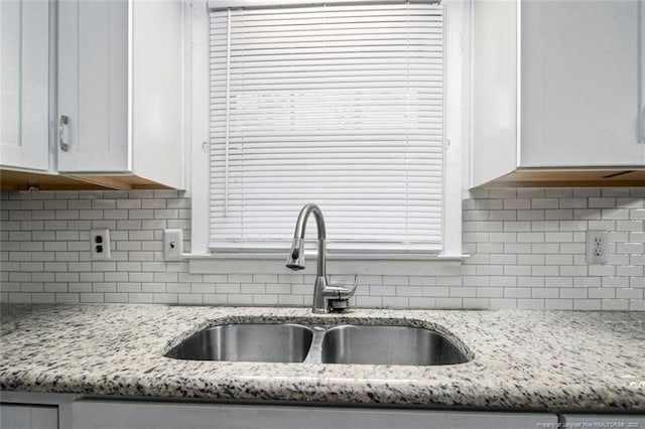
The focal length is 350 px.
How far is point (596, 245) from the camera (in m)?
1.306
